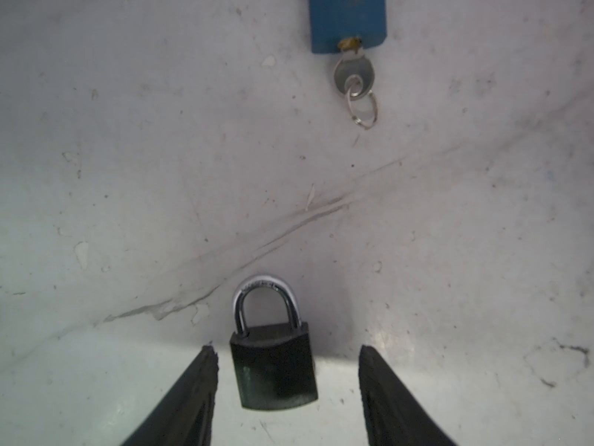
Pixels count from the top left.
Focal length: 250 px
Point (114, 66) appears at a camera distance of 9.1 cm.
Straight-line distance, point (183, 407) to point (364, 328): 7.1 cm.
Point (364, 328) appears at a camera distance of 10.7 cm.
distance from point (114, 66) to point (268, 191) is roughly 7.2 cm
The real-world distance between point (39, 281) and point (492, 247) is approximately 18.9 cm.
